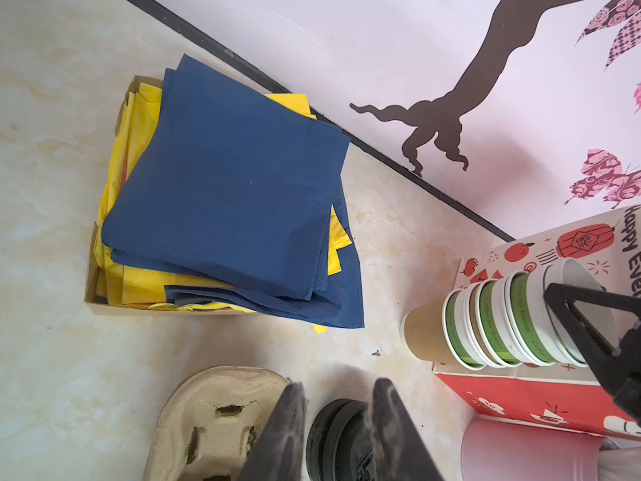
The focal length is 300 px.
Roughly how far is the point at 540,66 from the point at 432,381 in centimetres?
43.4

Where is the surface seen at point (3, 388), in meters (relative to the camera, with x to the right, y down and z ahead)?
(-0.232, 0.101, 0.238)

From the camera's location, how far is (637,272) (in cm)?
27.7

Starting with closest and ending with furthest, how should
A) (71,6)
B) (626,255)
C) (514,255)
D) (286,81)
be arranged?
1. (626,255)
2. (71,6)
3. (514,255)
4. (286,81)

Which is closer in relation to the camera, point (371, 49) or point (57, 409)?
point (57, 409)

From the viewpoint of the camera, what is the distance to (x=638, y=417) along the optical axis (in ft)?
0.544

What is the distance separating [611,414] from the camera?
0.269m

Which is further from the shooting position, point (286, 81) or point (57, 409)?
point (286, 81)

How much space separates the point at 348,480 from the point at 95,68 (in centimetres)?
47.0

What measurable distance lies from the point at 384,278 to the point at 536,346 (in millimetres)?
207

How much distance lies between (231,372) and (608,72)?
0.562 meters

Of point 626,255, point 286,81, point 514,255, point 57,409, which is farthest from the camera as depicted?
point 286,81

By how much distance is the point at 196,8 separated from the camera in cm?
40.6

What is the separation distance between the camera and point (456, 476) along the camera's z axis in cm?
39.5

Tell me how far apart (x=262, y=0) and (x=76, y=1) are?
20.8cm

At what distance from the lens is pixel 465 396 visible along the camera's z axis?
1.375ft

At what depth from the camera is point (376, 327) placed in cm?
40.5

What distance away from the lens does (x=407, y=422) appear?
0.075 metres

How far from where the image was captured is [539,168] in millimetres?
524

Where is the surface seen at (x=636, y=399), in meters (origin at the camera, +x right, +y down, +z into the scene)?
(0.186, 0.087, 0.167)

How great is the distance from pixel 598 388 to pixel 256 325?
13.16 inches

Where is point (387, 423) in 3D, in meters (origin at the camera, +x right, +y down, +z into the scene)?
(0.017, 0.042, 0.075)

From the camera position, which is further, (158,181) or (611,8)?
(611,8)
